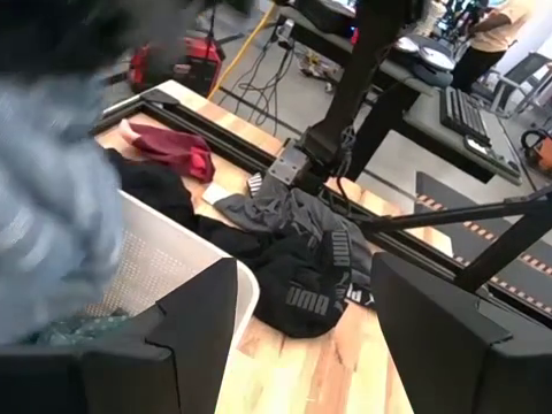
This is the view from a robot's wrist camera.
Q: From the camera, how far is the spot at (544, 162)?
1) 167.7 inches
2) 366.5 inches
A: 1
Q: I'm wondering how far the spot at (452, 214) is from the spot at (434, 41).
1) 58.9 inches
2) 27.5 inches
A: 2
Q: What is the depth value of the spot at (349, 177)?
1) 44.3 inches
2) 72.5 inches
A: 1
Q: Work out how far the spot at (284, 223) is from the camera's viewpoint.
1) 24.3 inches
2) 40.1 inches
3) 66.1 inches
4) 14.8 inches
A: 1
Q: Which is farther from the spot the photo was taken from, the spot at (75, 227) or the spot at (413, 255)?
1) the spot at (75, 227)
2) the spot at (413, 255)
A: 2
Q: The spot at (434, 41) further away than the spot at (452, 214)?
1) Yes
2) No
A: 1
